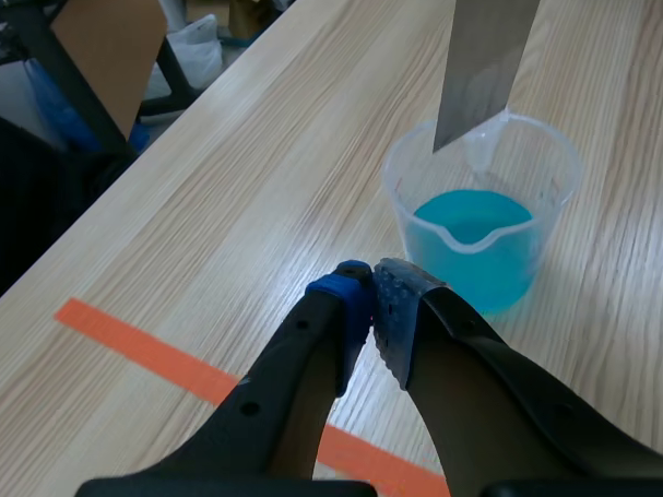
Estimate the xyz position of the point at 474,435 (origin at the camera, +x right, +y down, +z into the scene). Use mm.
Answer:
(27, 36, 80)

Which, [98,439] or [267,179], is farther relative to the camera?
[267,179]

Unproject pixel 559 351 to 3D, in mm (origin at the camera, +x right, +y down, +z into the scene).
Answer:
(127, 57, 235)

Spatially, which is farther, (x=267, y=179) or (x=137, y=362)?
(x=267, y=179)

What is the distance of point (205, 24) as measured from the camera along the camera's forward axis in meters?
1.926

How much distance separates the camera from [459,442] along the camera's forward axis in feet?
0.284

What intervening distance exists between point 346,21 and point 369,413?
0.461m

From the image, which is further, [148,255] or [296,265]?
[148,255]

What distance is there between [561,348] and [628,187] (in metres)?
0.138

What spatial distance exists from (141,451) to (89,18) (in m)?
1.190

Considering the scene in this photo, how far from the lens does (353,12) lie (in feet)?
1.734

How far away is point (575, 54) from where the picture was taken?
0.395m

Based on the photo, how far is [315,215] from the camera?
1.098ft

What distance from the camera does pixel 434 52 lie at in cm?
44.1

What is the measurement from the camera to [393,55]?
45.2 cm

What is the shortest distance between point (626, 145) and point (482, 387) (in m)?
0.324

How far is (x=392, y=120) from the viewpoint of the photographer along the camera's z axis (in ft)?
1.270

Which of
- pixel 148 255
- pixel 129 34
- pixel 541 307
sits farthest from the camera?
pixel 129 34

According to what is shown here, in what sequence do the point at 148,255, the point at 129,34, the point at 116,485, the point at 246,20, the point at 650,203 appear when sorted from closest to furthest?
the point at 116,485 → the point at 650,203 → the point at 148,255 → the point at 129,34 → the point at 246,20

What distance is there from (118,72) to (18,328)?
107.1 centimetres

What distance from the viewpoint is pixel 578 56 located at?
0.393 m

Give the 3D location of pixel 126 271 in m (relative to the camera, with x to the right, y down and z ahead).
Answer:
(-0.161, 0.018, 0.338)

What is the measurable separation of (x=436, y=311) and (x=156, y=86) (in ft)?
6.584
